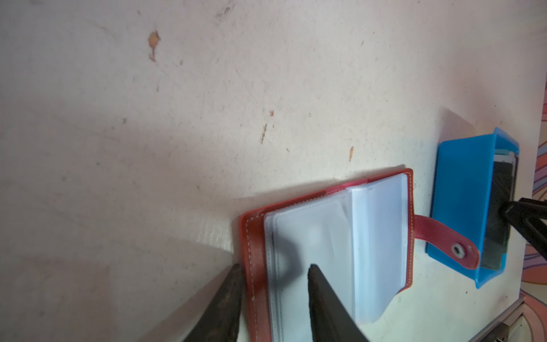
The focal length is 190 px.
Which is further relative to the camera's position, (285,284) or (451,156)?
(451,156)

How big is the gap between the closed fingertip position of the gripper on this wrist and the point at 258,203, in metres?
0.04

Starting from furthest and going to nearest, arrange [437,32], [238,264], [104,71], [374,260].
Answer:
[437,32]
[374,260]
[238,264]
[104,71]

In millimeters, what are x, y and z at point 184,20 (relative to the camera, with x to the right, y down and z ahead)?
(-38, -57, 79)

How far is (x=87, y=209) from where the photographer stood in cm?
6.8

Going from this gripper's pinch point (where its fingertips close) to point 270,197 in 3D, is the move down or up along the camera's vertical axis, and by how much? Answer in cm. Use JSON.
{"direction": "up", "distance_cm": 3.6}

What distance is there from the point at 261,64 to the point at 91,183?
0.08 meters

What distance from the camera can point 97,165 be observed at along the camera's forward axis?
0.225ft

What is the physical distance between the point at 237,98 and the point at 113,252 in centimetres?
7.8

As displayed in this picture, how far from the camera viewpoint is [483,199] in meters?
0.16

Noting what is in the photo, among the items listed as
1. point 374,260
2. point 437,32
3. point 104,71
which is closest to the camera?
point 104,71

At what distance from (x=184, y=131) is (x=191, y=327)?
3.32 inches

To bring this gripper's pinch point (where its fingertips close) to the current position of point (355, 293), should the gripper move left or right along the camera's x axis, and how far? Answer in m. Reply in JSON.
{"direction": "right", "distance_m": 0.055}

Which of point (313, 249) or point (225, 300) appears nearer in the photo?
point (225, 300)

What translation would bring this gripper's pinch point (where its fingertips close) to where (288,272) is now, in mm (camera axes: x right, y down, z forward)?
(8, 1, 7)

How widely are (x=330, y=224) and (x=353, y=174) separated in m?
0.04

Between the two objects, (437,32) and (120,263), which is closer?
(120,263)

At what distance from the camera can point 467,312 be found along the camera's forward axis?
278mm

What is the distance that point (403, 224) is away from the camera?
16.0cm

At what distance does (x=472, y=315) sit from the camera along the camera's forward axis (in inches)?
11.43

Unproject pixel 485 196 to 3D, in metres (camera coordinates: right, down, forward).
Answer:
(0.174, 0.022, 0.158)

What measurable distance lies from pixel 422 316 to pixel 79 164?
30.7cm

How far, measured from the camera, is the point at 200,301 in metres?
0.09

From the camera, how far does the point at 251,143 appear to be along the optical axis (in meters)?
0.10

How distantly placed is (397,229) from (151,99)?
0.18 m

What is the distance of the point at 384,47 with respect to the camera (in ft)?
0.47

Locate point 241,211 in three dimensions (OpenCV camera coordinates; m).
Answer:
(-0.017, 0.021, 0.097)
